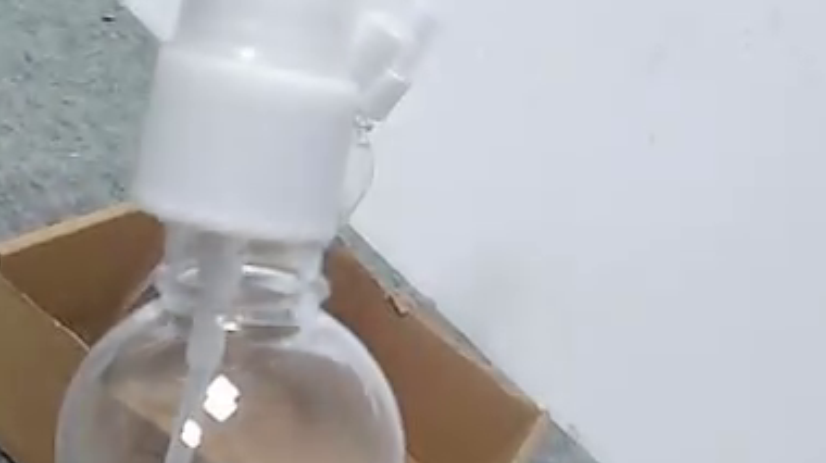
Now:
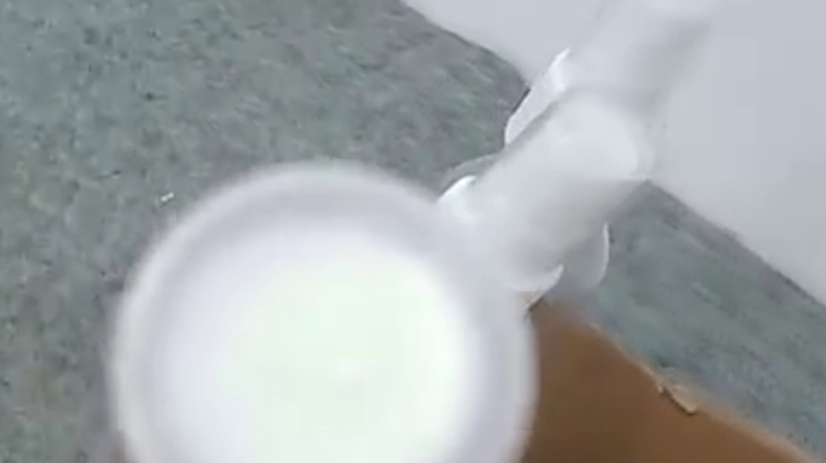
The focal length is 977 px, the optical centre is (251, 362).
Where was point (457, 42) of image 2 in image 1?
hidden
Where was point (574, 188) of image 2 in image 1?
[379, 44]
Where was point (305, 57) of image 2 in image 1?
hidden
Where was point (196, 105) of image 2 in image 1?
[97, 119]
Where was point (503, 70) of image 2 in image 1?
hidden
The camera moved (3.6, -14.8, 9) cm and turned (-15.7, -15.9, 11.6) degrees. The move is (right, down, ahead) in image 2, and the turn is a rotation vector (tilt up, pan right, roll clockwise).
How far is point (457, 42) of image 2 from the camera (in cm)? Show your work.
In image 1: hidden, so can't triangulate
Depth by eye ≈ 38.8 cm
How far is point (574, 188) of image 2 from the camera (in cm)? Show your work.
In image 1: (379, 44)
Lens distortion: small
Without the rotation = (379, 44) rotated by (15.7, 15.9, -11.6) degrees = (600, -387)
Parallax in y = -387 - 188 = -575 px
Pixels from centre = -387 - 362 = -749 px
Depth = (focal length × move down - pixels from centre × move ahead) / parallax = (977 × (-14.8) - (-749) × 9) / (-575) = (-14459.6 - (-6741)) / (-575) = -7718.6 / (-575) = 13.4 cm
